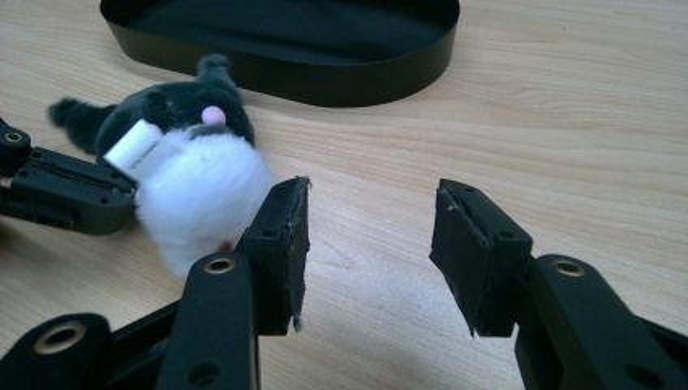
Which object lies further away from the lens, the spot at pixel (130, 350) or the plush @ (195, 187)? Tell me briefly. The plush @ (195, 187) is deeper.
Which object lies further away from the lens, the spot at pixel (635, 281) or the spot at pixel (301, 99)? Tell me briefly. The spot at pixel (301, 99) is deeper.
Which object lies further away from the lens, the spot at pixel (265, 148) or the spot at pixel (78, 164)? Tell me briefly. The spot at pixel (265, 148) is deeper.
What distance separates the spot at pixel (494, 135) from the camera, in mm? Tell me briefly. It's roughly 201 mm from the lens.
What is the depth value of the tray wall @ (284, 65), in mm? Tell me briefly. 213 mm.
Work out how far the spot at pixel (544, 96) is from the camera's viewpoint. I need it in mm. Tell me briefly. Estimated at 221 mm.
